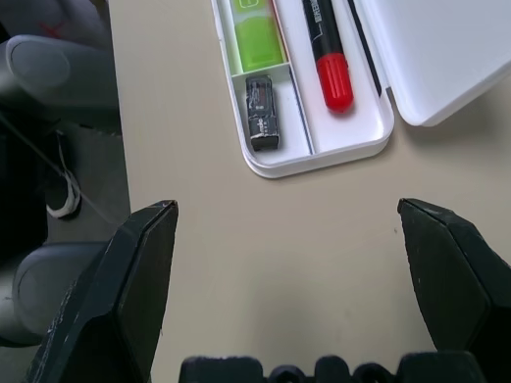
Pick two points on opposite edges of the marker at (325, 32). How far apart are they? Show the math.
Real size ≈ 1.6 cm
Opposite edges: (311, 36), (337, 30)
Size in the image = √((337 − 311)² + (36 − 30)²) = 27 px
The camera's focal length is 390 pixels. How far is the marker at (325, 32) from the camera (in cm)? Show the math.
Distance from the camera = focal length × real size / size in the image = 390 × 1.6 / 27 = 23.1 cm
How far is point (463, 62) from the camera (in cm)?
17.6
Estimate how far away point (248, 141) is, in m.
0.23
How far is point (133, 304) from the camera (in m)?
0.08
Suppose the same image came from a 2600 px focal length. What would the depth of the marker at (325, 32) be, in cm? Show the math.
Distance from the camera = focal length × real size / size in the image = 2600 × 1.6 / 27 = 154.1 cm
